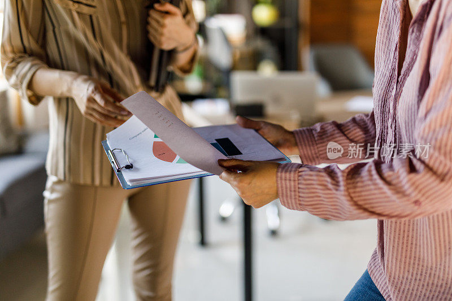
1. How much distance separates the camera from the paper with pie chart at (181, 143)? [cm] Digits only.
97.6
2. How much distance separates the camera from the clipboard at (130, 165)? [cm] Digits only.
100.6
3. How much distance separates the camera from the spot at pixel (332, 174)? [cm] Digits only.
97.4
